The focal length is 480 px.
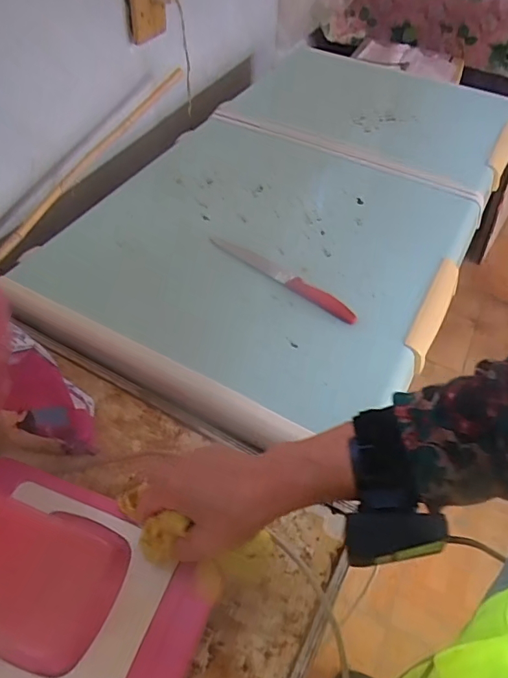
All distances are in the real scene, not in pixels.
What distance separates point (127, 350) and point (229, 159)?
1.377 feet

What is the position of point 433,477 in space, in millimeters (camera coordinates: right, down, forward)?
(123, 95, 326)

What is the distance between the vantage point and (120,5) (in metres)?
0.738

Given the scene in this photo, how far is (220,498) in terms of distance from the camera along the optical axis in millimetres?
354

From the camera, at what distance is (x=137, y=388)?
0.563m

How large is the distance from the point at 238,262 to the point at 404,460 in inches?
14.95

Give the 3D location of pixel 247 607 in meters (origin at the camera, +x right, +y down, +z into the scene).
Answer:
(-0.005, 0.240, 0.425)

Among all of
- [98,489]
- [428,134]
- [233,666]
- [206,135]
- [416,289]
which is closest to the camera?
[233,666]

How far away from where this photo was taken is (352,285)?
0.633 m

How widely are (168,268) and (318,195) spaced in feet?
0.893

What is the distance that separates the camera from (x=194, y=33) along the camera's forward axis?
4.223 ft

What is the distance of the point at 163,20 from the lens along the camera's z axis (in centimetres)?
79.6

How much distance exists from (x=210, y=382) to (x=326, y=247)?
0.929 ft

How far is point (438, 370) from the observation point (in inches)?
67.37

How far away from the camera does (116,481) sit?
49.4 centimetres

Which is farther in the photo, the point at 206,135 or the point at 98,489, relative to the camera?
the point at 206,135

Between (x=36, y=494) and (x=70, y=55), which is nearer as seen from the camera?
(x=36, y=494)

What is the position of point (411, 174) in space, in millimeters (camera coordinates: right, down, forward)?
(272, -285, 823)

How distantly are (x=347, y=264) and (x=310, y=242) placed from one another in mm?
62

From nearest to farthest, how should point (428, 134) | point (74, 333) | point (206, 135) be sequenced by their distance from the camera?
point (74, 333) < point (206, 135) < point (428, 134)

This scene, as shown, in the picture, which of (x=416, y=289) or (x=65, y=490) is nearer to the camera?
(x=65, y=490)

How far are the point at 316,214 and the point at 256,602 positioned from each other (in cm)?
53.2

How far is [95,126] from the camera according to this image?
2.522 ft
